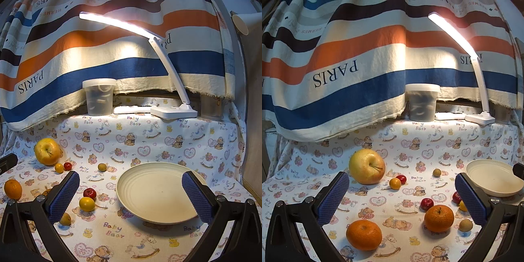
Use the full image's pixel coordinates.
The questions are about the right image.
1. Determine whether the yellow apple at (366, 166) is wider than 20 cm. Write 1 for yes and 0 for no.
0
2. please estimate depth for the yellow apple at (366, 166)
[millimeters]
268 mm
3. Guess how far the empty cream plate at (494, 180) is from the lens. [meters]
0.271 m
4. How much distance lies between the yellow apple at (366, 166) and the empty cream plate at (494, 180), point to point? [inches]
13.8 in
